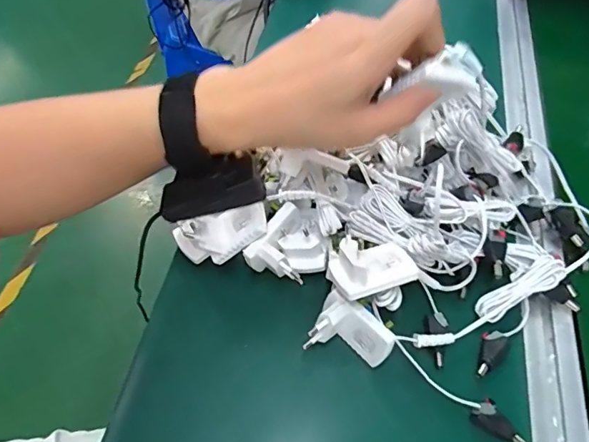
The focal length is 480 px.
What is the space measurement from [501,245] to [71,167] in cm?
33.0

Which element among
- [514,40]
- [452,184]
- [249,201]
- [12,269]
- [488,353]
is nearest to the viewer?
[249,201]

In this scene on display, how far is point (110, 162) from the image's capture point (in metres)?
0.33

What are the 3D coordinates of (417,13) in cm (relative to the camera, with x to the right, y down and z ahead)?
(6.8, -11.5, 26.4)

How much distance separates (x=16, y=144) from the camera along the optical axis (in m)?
0.31

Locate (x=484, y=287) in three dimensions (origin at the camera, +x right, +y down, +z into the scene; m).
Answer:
(0.156, 0.054, 0.401)

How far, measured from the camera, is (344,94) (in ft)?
0.92

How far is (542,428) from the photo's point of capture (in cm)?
35.8

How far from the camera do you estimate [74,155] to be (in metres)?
0.32

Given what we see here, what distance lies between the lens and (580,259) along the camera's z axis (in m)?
0.39

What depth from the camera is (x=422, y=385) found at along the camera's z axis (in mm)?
366

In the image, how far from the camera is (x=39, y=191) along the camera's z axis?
33.1 centimetres

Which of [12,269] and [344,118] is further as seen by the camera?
[12,269]

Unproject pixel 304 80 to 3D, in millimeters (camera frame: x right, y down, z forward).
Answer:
(5, -80, 272)

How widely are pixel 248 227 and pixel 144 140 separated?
104 millimetres

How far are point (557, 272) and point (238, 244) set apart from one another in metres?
0.25

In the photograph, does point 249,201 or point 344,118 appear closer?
point 344,118

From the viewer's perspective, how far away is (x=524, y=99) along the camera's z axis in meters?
0.55

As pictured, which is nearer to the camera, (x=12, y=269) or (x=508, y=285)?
(x=508, y=285)

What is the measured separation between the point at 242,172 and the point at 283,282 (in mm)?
125

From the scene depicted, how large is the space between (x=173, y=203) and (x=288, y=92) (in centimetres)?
11.4

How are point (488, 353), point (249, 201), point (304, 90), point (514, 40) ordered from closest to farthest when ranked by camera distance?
1. point (304, 90)
2. point (249, 201)
3. point (488, 353)
4. point (514, 40)

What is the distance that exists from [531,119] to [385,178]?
0.785 feet
